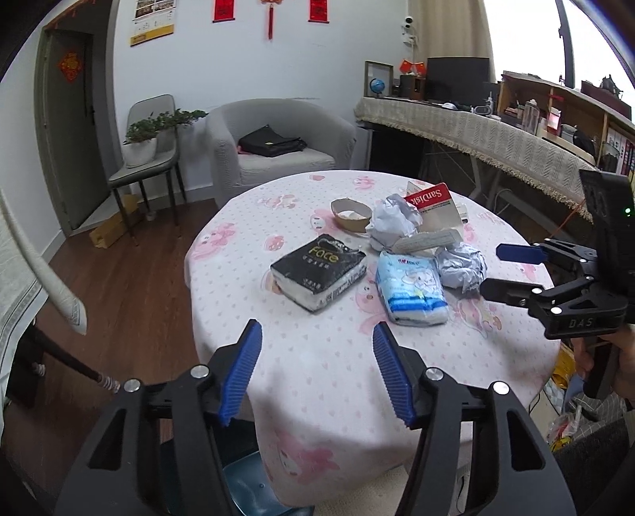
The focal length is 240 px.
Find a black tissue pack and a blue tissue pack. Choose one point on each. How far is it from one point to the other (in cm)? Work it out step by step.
Black tissue pack: pixel (318, 270), depth ≈ 19.9 cm
Blue tissue pack: pixel (413, 288), depth ≈ 18.7 cm
Gap in the image plane ≈ 7.9 cm
Depth gap = 19.9 - 18.7 = 1.2 cm
Distance = √(gap in the image plane² + depth gap²) = √(7.9² + 1.2²) = 8.0 cm
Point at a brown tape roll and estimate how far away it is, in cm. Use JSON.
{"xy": [351, 214], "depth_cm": 29.2}
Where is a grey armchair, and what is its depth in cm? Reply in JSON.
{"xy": [285, 168], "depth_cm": 104.7}
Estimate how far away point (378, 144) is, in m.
1.454
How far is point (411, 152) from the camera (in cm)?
153.9
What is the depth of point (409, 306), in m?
0.174
